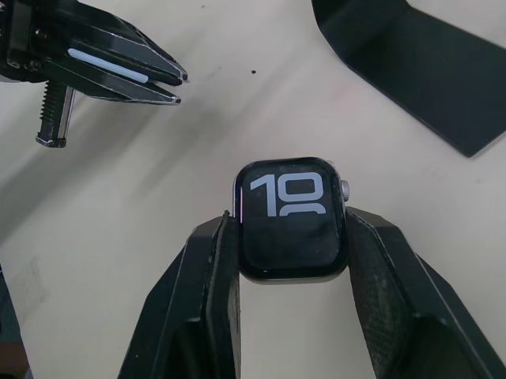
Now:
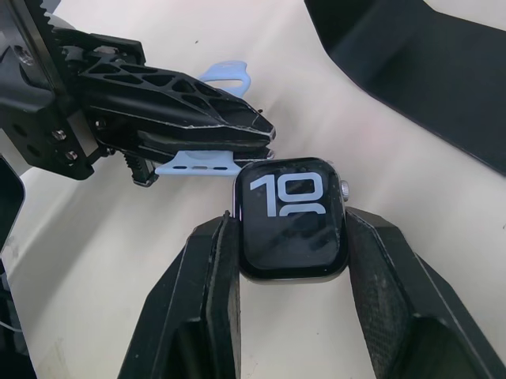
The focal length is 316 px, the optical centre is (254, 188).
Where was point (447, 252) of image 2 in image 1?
[390, 191]
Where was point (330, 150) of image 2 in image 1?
[309, 108]
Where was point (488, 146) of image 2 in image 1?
[433, 113]
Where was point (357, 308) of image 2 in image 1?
on the gripper
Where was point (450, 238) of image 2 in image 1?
[394, 180]
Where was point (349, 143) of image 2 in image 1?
[326, 104]
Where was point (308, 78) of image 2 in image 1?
[300, 49]
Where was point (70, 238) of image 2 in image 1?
[57, 169]
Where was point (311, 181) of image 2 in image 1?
moved
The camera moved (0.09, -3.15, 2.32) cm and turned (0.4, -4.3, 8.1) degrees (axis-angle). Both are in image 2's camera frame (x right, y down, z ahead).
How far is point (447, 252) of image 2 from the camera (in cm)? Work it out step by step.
Same point in image 1: (390, 191)
Lens distortion: small
Corrected for the turn = (390, 191) rotated by (-0.4, 4.3, -8.1) degrees = (418, 172)
Parallax in y = 172 - 252 = -80 px
Pixels from centre = 172 - 188 = -16 px
Depth = (focal length * move down - pixels from centre * move ahead) / parallax = (316 * (-3.15) - (-16) * 2.32) / (-80) = (-995.4 - (-37.12)) / (-80) = -958.28 / (-80) = 12.0 cm
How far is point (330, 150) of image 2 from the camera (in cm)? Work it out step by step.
Same point in image 1: (309, 108)
Lens distortion: small
Corrected for the turn = (309, 108) rotated by (-0.4, 4.3, -8.1) degrees = (322, 100)
Parallax in y = 100 - 150 = -50 px
Pixels from centre = 100 - 188 = -88 px
Depth = (focal length * move down - pixels from centre * move ahead) / parallax = (316 * (-3.15) - (-88) * 2.32) / (-50) = (-995.4 - (-204.16)) / (-50) = -791.24 / (-50) = 15.8 cm
